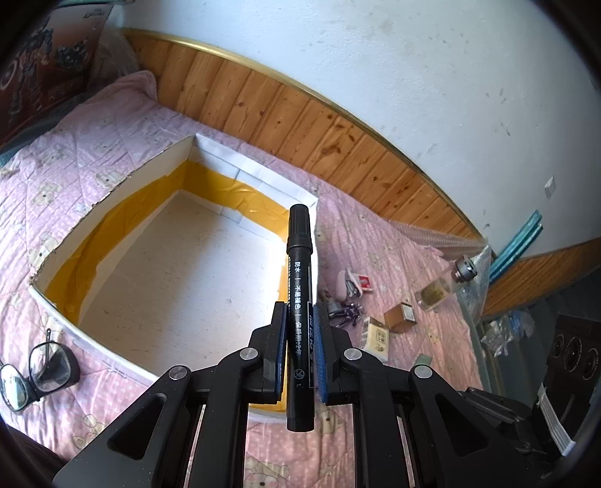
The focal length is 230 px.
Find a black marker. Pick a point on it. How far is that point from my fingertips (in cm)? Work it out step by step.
Where the fingertips would meet: at (297, 309), depth ≈ 13.1 cm
Black marker: at (299, 402), depth ≈ 9.2 cm
Forward = object depth − fingertip depth = 9.2 − 13.1 = -3.9 cm
Right of the fingertips ≈ 0.1 cm
Down from the fingertips ≈ 3.8 cm
Straight-line distance = √(forward² + right² + down²) = √((-3.9)² + 0.1² + 3.8²) = 5.4 cm
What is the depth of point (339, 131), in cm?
59.8
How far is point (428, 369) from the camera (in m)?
0.064
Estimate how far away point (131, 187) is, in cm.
19.6
